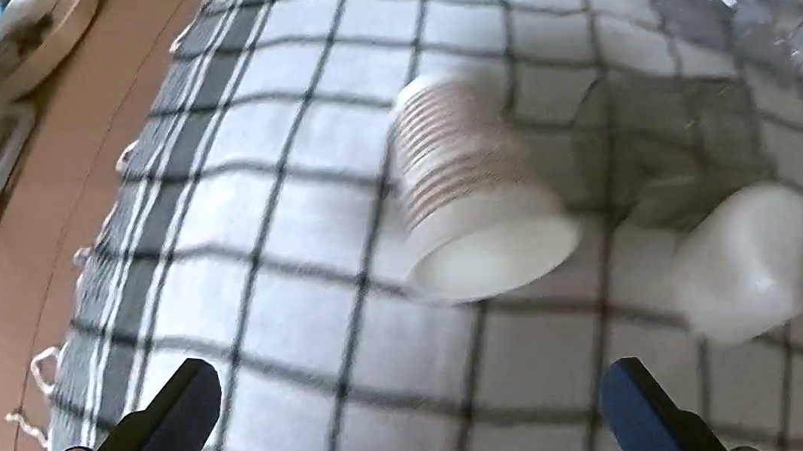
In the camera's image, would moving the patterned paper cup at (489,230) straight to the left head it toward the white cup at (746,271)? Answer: no
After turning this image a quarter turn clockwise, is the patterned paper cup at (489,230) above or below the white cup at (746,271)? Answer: above
